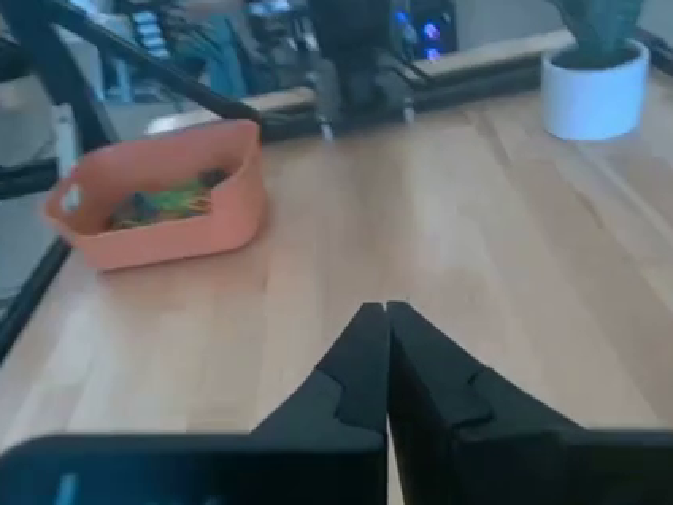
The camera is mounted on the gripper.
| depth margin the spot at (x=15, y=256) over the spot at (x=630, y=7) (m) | 1.845 |
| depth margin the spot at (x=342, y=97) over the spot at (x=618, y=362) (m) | 0.332 |
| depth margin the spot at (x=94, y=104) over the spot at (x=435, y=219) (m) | 0.180 |
